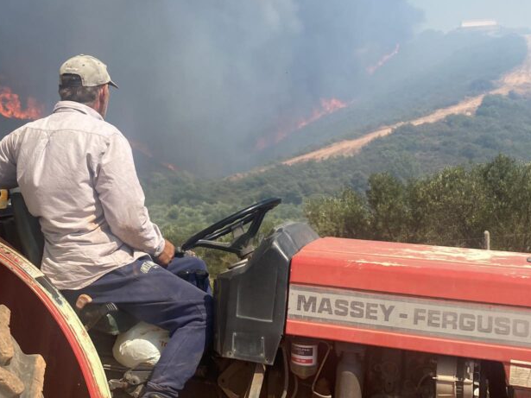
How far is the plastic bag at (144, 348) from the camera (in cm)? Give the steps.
Opposite edges: (113, 345), (166, 345)
Real size ≈ 20.7 cm
Apparent size = 166 - 113 = 53 px
Focal length ≈ 640 px
Distance = focal length · real size / apparent size = 640 · 20.7 / 53 = 250.0 cm
